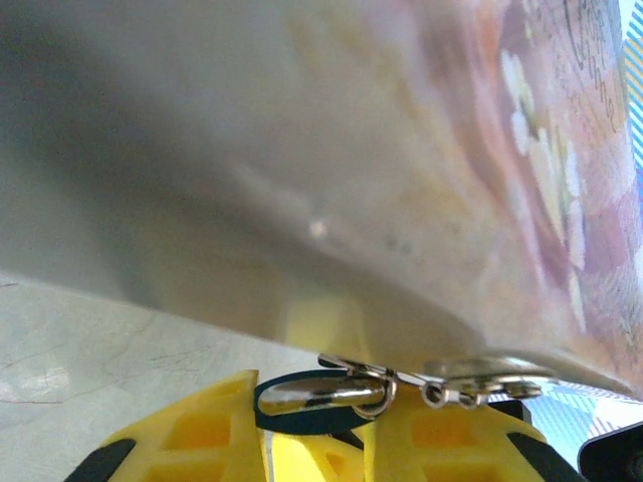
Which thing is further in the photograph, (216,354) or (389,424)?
(216,354)

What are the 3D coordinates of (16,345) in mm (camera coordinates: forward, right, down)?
(134, -103, 36)

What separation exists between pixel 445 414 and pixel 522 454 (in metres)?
0.01

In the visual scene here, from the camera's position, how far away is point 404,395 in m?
0.08

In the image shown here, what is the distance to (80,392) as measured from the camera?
0.15 meters

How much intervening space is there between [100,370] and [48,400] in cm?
1.9

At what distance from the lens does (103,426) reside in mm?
166

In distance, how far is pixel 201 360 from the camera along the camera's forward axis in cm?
19.9

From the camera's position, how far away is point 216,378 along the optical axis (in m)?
0.21

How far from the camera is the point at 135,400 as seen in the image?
0.573 ft

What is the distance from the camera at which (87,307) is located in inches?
5.88

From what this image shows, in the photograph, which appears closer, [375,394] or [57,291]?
[375,394]

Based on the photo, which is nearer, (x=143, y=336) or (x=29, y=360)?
(x=29, y=360)

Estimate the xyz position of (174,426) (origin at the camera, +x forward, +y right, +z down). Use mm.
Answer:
(65, -24, 31)

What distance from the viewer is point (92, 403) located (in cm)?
16.0

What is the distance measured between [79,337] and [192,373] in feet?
0.20

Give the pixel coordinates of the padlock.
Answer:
[301,420]

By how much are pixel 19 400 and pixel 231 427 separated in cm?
11.7
